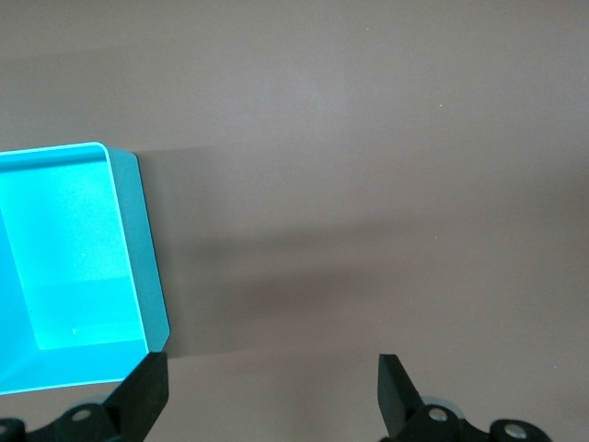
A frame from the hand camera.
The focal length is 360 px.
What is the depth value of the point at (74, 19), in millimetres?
That's 438 mm.
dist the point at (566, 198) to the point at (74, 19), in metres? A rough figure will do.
I'd say 0.68 m.
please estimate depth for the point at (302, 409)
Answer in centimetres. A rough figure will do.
Its depth is about 55 cm.
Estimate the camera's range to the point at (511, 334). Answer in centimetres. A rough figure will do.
The depth is 53 cm.
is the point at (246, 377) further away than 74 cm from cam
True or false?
False.
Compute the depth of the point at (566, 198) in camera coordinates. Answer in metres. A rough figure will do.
Somewhere near 0.49 m.
